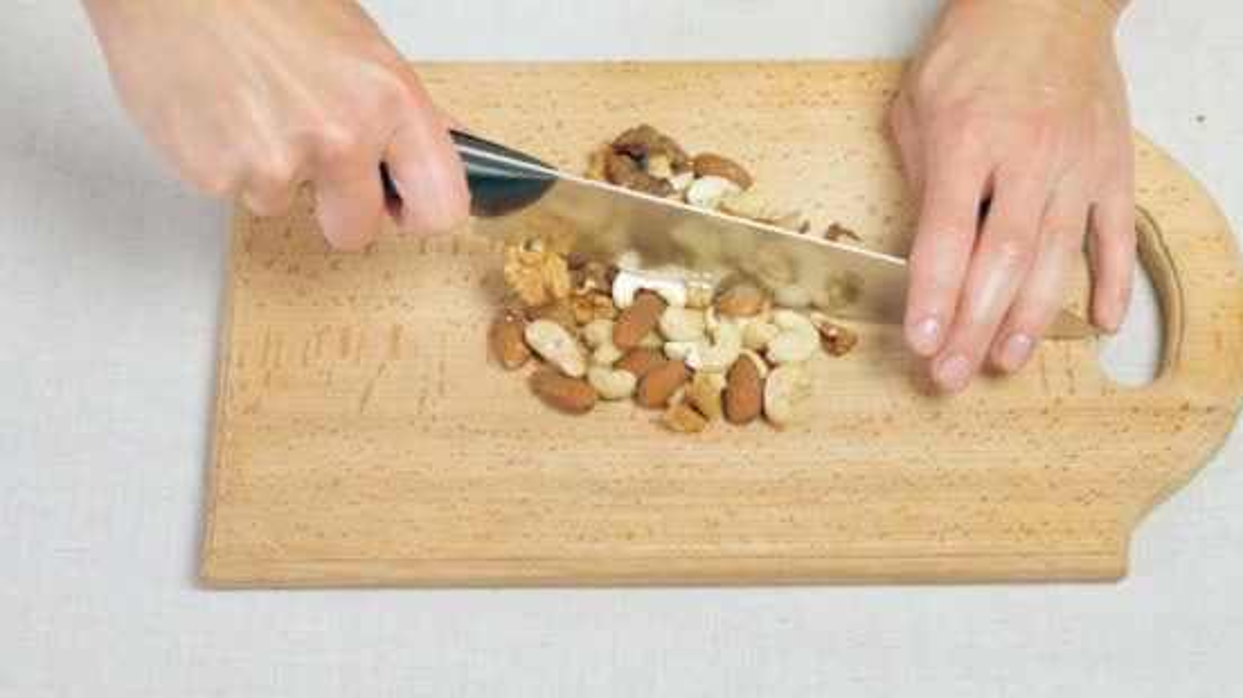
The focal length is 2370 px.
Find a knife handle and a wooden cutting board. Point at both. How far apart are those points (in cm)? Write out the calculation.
Knife handle: at (494, 176), depth ~ 83.6 cm
Wooden cutting board: at (717, 503), depth ~ 87.1 cm
Gap in the image plane ~ 14.1 cm
Depth gap = 87.1 - 83.6 = 3.5 cm
Straight-line distance = sqrt(gap in the image plane**2 + depth gap**2) = sqrt(14.1**2 + 3.5**2) = 14.5 cm
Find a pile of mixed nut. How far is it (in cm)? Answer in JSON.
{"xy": [660, 311], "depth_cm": 89.0}
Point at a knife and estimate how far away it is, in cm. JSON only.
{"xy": [678, 239], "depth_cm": 87.6}
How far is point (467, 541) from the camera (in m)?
0.867
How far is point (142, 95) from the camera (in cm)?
79.2
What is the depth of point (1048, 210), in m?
0.879
